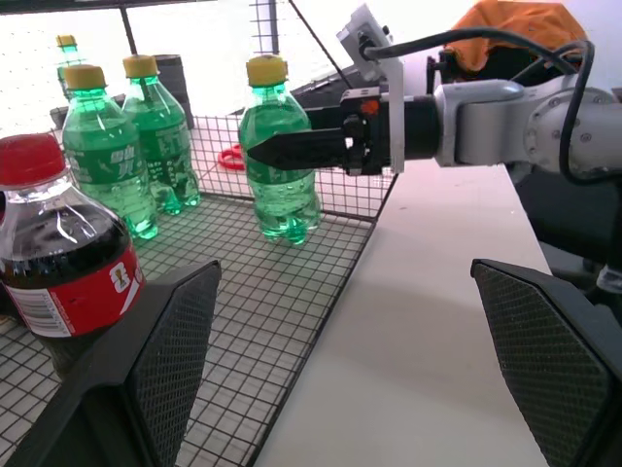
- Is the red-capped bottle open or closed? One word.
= Closed
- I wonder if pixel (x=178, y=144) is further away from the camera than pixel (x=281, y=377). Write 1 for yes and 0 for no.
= 1
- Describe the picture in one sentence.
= A robot arm's gripper is at a green soda bottle with a yellow cap on a black wire rack, near other green bottles and a red-capped bottle of dark soda, beside a white surface.
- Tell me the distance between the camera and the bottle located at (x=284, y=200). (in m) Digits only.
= 0.333
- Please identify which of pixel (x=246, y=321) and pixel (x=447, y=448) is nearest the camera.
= pixel (x=447, y=448)
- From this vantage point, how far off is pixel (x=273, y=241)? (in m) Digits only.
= 0.377
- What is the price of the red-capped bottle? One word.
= Unknown
